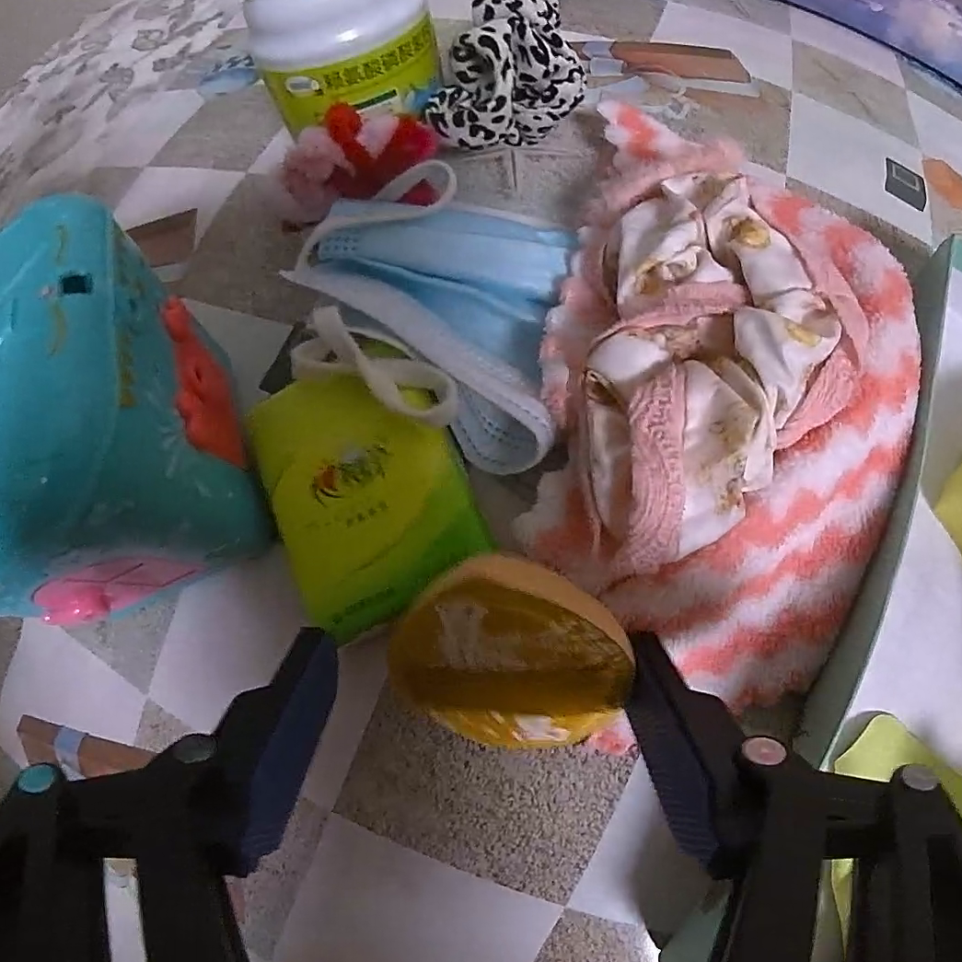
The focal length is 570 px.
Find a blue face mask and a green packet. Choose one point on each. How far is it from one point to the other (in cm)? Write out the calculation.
Blue face mask: pixel (454, 310), depth ≈ 13.8 cm
Green packet: pixel (362, 494), depth ≈ 12.4 cm
Difference in the image plane ≈ 5.0 cm
Depth difference = 13.8 - 12.4 = 1.4 cm
Distance = sqrt(difference in the image plane^2 + depth difference^2) = sqrt(5.0^2 + 1.4^2) = 5.2 cm
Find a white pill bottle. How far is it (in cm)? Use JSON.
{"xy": [339, 16], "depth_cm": 11.1}
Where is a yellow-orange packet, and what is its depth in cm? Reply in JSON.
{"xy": [514, 665], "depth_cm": 10.1}
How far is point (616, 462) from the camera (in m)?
0.103
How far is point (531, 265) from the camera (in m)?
0.139
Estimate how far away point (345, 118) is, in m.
0.138
